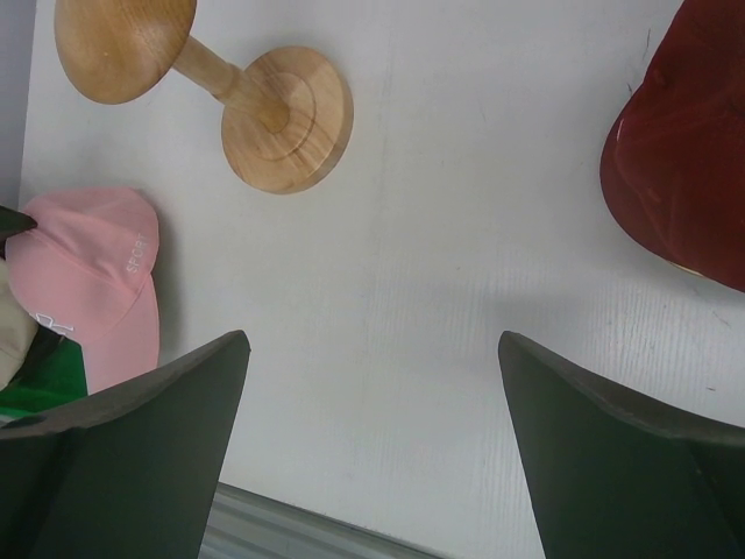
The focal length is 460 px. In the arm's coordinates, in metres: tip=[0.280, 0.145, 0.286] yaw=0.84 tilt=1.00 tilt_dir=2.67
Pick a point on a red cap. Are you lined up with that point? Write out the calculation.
Red cap: pixel (673, 154)
Going straight down, the gripper lands at: (491, 324)
Gap right in the picture ≈ 0.106 m
Gap up in the picture ≈ 0.076 m
Picture right, in the arm's axes = (cos(yaw), sin(yaw)) = (cos(0.84), sin(0.84)) = (0.667, 0.745)
Picture up, in the arm's axes = (-sin(yaw), cos(yaw)) = (-0.745, 0.667)
Move = gap right × picture right + gap up × picture up = 0.106 × (0.667, 0.745) + 0.076 × (-0.745, 0.667) = (0.014, 0.130) m
New position = tip + move = (0.280, 0.145) + (0.014, 0.130) = (0.294, 0.275) m
Distance to move = √(0.014² + 0.130²) = 0.131 m
Lined up (within 0.02 m)? 0.131 ≥ 0.02, so no
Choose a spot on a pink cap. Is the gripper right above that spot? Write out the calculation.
Pink cap: pixel (82, 268)
Going straight down, the gripper lands at: (491, 324)
Gap right in the picture ≈ -0.398 m
Gap up in the picture ≈ 0.060 m
Picture right, in the arm's axes = (cos(yaw), sin(yaw)) = (cos(0.84), sin(0.84)) = (0.667, 0.745)
Picture up, in the arm's axes = (-sin(yaw), cos(yaw)) = (-0.745, 0.667)
Move = gap right × picture right + gap up × picture up = -0.398 × (0.667, 0.745) + 0.060 × (-0.745, 0.667) = (-0.310, -0.256) m
New position = tip + move = (0.280, 0.145) + (-0.310, -0.256) = (-0.030, -0.111) m
Distance to move = √((-0.310)² + (-0.256)²) = 0.402 m
Lined up (within 0.02 m)? 0.402 ≥ 0.02, so no
